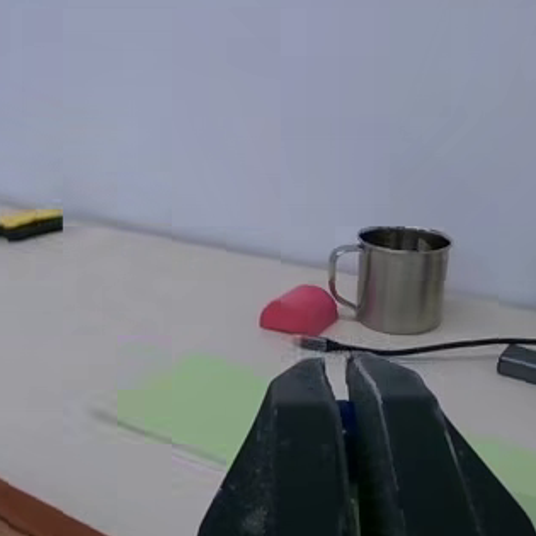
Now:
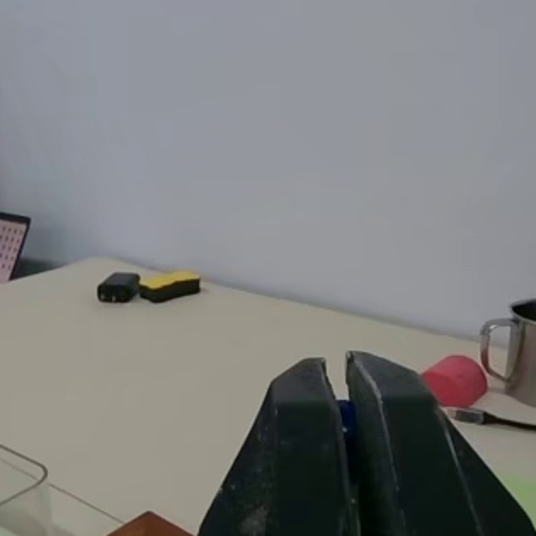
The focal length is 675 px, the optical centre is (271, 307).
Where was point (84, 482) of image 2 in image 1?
out of view
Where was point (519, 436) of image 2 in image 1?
hidden
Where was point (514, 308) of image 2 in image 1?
[362, 236]
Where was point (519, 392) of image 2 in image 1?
[368, 318]
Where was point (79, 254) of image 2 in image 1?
out of view
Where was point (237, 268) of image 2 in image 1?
[103, 203]
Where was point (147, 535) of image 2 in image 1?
out of view
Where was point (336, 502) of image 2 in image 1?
on the gripper
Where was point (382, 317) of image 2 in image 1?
[248, 250]
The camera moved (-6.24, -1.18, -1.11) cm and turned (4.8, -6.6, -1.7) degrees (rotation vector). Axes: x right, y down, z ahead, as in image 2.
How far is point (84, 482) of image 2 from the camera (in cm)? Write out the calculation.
Match in image 1: out of view, so can't triangulate
Estimated depth ≈ 43.1 cm
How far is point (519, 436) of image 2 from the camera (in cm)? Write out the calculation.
Match in image 1: hidden, so can't triangulate
Estimated depth ≈ 50.1 cm
